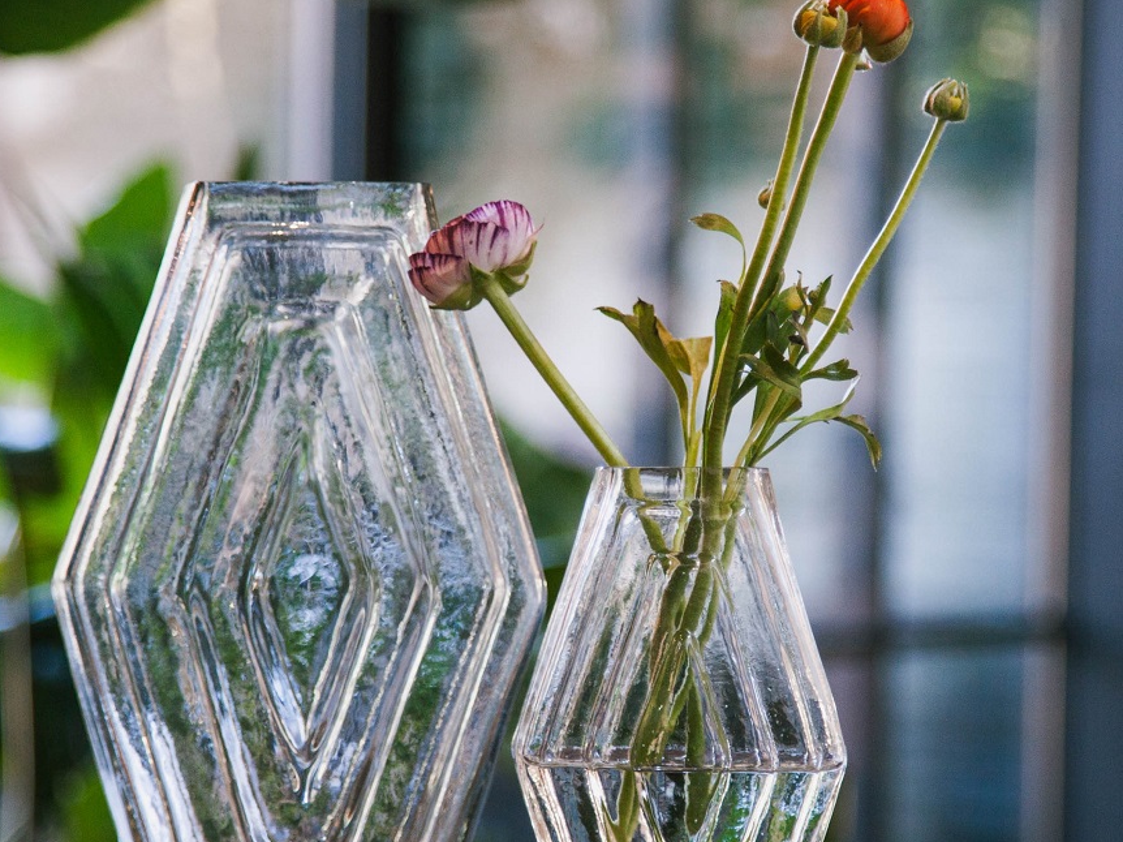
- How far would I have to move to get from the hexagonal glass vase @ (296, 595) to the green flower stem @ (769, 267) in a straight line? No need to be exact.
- Approximately 7 inches
